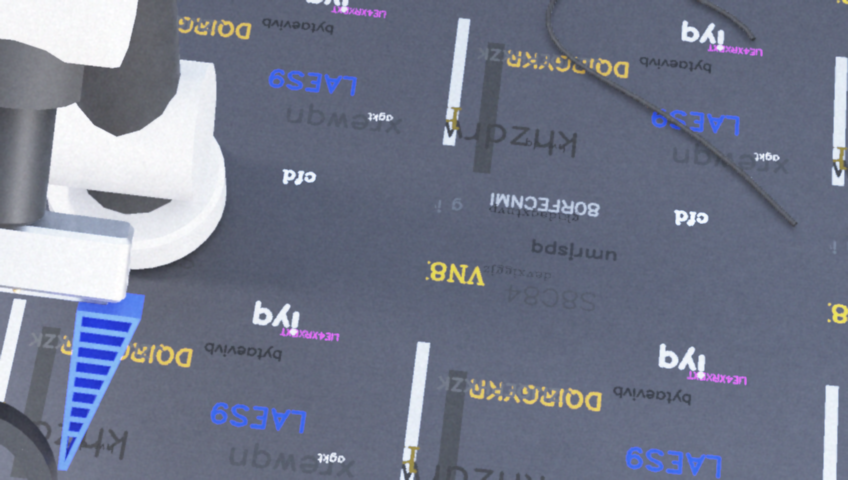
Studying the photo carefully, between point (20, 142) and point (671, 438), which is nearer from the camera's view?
point (20, 142)

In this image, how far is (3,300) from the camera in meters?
1.932

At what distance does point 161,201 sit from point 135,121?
10.5 centimetres

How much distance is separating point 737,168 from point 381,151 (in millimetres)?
272

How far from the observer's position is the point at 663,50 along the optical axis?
2.070 metres

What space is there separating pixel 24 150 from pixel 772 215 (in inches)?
29.66

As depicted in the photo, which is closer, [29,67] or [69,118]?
[29,67]

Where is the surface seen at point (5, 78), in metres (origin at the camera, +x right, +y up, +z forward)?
(-0.219, 0.085, 1.378)

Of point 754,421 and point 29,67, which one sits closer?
point 29,67

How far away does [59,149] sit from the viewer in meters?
1.861

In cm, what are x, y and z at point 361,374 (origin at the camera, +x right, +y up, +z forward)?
(-4.5, -9.7, 190.6)

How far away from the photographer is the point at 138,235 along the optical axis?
6.312 feet

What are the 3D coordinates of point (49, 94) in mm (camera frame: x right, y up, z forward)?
(-198, 77, 1391)

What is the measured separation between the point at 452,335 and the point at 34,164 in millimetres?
572

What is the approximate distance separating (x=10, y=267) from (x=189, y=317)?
501 millimetres

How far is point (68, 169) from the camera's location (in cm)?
187.3

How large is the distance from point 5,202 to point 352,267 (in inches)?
22.45

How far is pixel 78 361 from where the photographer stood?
1453mm

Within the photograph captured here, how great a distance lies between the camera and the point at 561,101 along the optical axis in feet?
6.697

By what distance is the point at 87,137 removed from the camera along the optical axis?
1.857 m

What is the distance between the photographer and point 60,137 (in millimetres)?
1858
